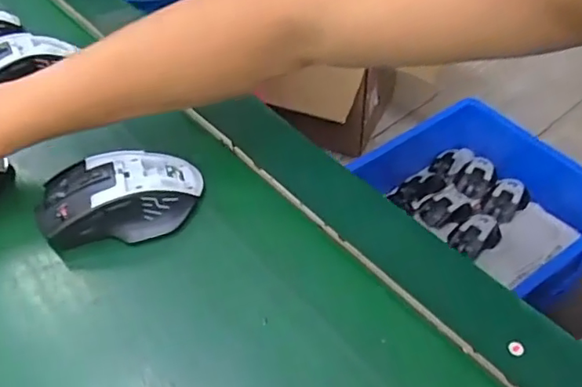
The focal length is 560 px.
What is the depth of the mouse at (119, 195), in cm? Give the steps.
Edges: (36, 207), (204, 188)
True size ≈ 12.2 cm
Size in the image = √((204 - 36)² + (207 - 188)²) = 169 px
Distance = focal length · true size / size in the image = 560 · 12.2 / 169 = 40.4 cm
